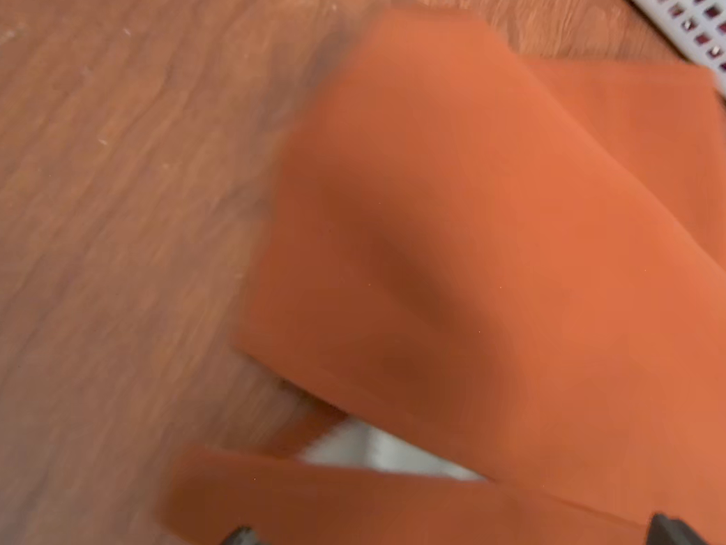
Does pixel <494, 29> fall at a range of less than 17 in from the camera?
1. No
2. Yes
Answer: 2
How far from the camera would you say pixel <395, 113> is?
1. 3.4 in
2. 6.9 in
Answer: 2
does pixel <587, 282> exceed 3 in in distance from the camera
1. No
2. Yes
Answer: 2
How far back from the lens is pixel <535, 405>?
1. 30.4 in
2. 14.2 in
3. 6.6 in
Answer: 3
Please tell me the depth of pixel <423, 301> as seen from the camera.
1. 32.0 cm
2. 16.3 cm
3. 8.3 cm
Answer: 2
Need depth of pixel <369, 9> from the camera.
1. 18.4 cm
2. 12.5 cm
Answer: 1
